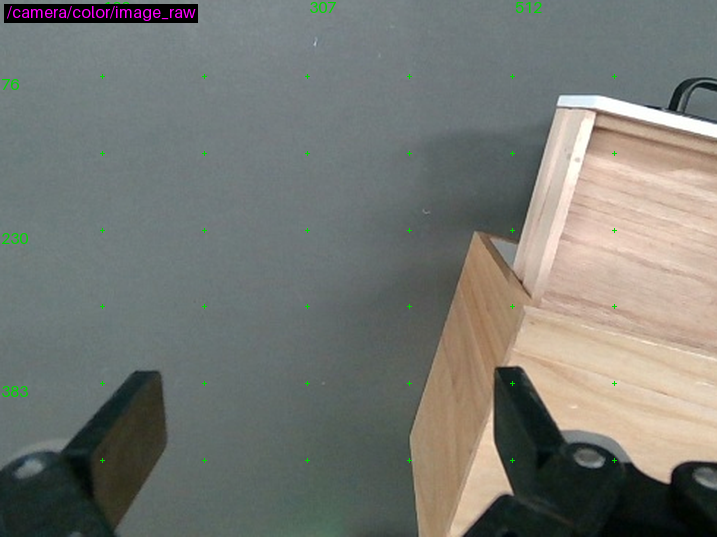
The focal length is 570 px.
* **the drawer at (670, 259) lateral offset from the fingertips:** Right: 0.26 m.
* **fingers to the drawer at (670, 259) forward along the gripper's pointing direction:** 0.30 m.
